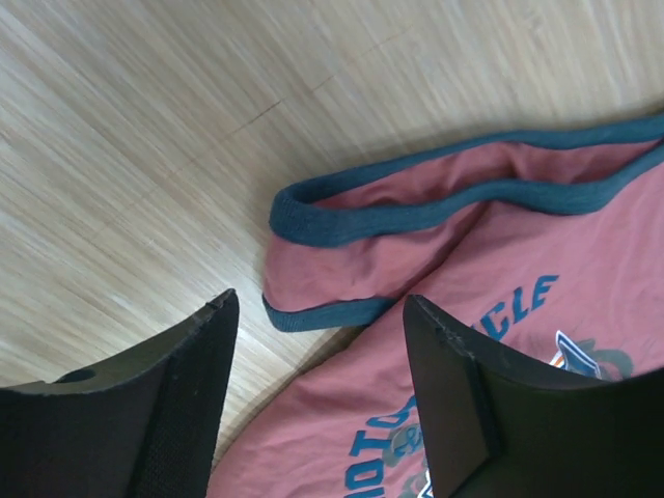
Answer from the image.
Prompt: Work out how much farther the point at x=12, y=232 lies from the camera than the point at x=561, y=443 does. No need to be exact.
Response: 109 mm

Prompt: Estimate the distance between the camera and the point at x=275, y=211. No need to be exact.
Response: 180 mm

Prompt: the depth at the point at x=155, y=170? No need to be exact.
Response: 172 mm

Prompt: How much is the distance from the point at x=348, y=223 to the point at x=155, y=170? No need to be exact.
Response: 87 mm

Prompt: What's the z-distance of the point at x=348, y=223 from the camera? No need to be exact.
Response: 189 mm

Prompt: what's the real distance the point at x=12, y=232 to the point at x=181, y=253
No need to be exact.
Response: 66 mm

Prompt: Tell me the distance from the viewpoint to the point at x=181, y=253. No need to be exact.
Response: 189 mm

